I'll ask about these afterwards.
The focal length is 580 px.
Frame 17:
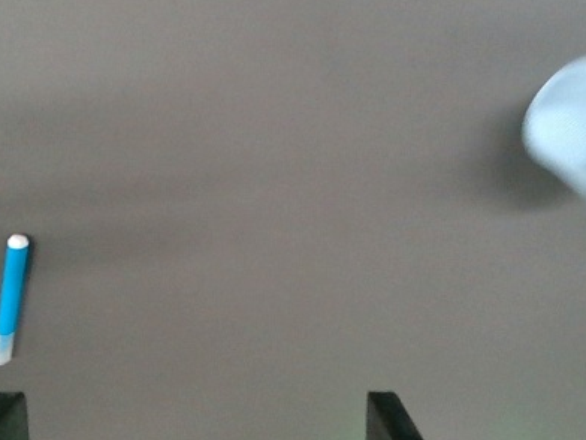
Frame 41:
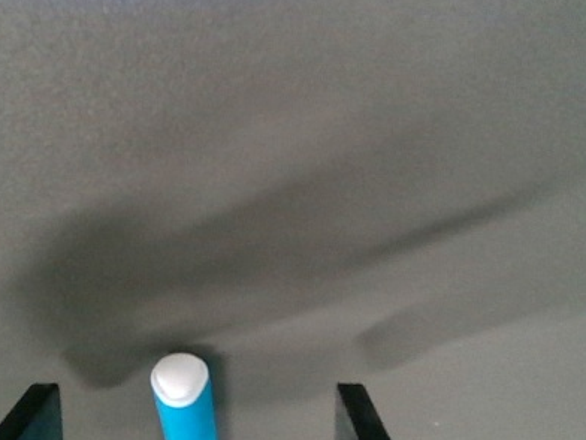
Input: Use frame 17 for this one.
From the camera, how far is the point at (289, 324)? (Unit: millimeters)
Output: 512
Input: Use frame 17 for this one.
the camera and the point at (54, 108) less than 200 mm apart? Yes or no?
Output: No
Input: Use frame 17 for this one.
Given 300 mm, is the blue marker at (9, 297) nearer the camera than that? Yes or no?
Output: No
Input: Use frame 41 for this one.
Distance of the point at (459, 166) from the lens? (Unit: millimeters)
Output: 124
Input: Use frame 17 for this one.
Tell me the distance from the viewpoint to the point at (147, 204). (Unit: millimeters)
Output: 442
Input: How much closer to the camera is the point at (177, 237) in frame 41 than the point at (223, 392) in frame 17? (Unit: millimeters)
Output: 420
